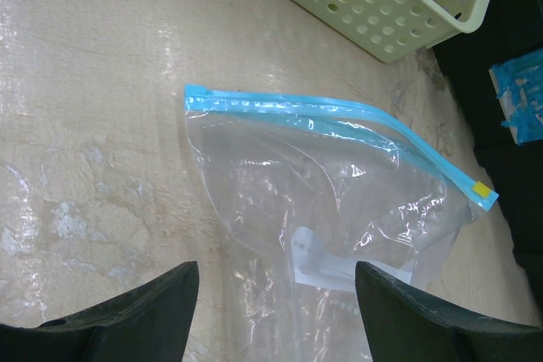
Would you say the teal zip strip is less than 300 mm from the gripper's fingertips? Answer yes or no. yes
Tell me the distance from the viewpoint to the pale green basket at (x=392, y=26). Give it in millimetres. 248 mm
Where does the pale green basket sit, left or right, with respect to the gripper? right
